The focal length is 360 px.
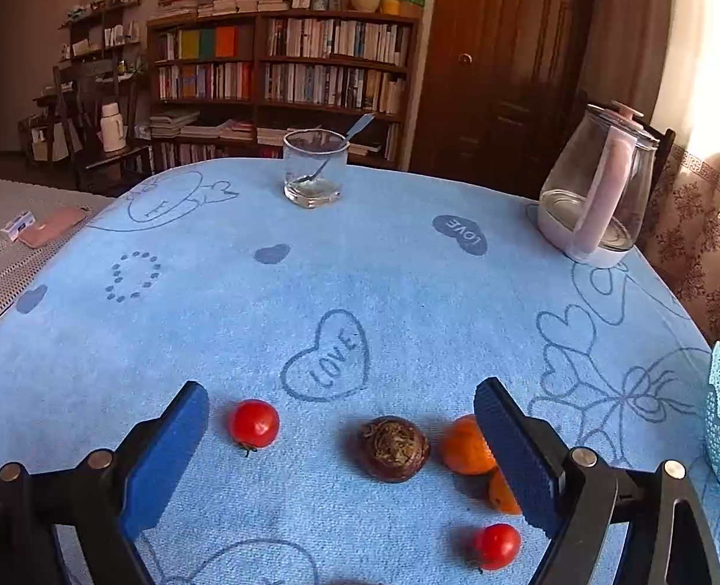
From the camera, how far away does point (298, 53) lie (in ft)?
5.147

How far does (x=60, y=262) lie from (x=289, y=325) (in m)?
0.242

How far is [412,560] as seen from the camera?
0.493ft

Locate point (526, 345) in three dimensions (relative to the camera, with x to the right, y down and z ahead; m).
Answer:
(0.139, 0.045, 0.278)

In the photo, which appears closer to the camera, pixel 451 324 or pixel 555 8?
pixel 451 324

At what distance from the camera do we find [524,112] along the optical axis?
64.68 inches

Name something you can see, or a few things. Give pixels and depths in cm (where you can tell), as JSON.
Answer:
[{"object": "dark brown fruit", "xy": [392, 448], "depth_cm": 18.1}, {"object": "glass kettle", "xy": [597, 189]}, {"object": "red tomato", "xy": [254, 422], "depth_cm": 18.2}]

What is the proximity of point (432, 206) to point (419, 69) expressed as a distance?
1.624 m

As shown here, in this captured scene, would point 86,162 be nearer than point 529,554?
No

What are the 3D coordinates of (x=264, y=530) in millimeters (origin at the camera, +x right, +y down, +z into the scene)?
(-48, 124, 154)

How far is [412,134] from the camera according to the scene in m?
1.862

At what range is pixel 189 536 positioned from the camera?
141mm

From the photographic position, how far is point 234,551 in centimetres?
14.1

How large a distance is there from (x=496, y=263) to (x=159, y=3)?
7.827ft

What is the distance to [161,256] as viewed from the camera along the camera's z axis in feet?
0.974

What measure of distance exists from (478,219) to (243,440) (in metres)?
0.377

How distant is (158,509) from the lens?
0.227 ft

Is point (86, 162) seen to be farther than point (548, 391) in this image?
Yes
